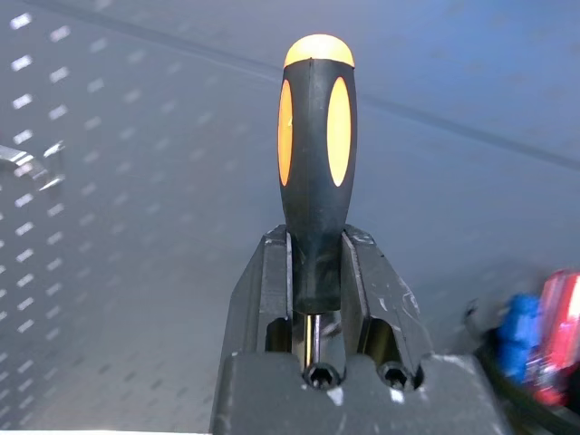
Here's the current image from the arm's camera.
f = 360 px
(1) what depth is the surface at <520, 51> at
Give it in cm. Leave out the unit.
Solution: 20.2
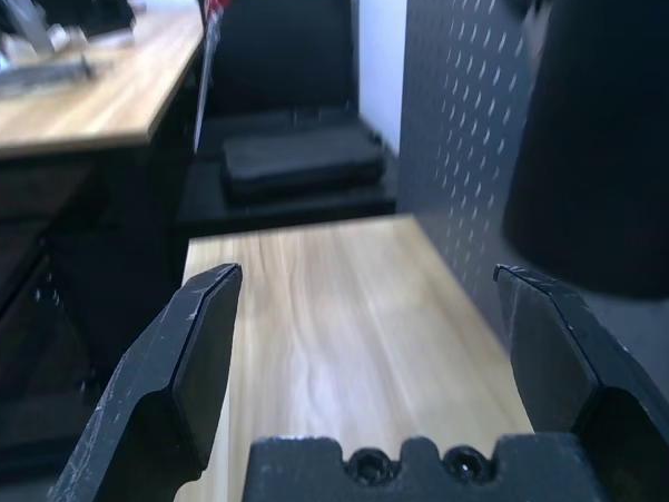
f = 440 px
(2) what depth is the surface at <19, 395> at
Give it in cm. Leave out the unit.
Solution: 106.0
